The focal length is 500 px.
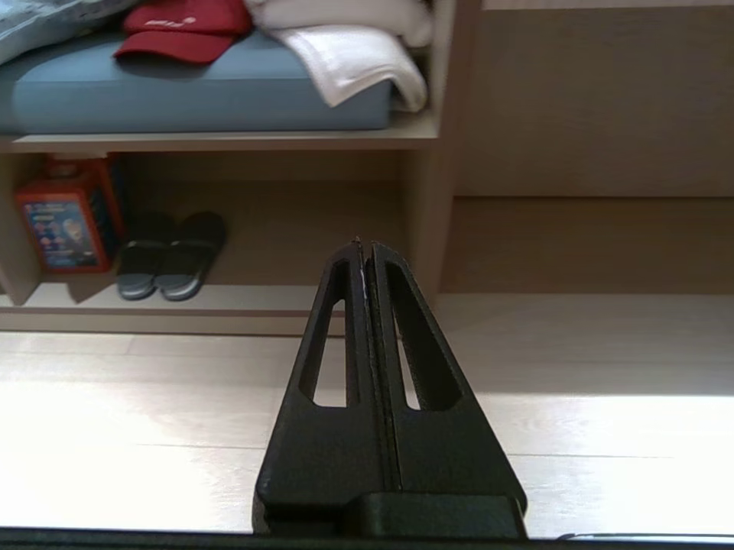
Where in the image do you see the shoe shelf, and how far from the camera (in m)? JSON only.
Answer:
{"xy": [289, 298], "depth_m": 0.990}

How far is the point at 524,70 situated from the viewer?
3.954ft

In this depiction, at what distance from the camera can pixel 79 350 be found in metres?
0.955

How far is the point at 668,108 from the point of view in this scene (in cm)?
127.4

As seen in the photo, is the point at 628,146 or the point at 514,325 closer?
the point at 514,325

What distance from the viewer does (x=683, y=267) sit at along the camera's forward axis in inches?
47.69

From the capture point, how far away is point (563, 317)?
107.9 cm

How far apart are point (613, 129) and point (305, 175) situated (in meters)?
0.782

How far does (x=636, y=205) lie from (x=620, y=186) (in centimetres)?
6.8

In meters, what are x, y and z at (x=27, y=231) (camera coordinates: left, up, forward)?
(0.686, 0.089, 0.944)

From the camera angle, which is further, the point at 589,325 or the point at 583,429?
the point at 589,325

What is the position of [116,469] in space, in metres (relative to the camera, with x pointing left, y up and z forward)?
(0.412, -0.320, 0.777)

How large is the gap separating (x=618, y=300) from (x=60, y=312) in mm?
1168

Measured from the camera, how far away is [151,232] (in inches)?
42.37

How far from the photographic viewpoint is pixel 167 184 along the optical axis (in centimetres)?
128.9

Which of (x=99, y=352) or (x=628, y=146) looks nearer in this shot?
(x=99, y=352)

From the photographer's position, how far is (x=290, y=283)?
102.2 cm

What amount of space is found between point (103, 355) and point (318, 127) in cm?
62.6
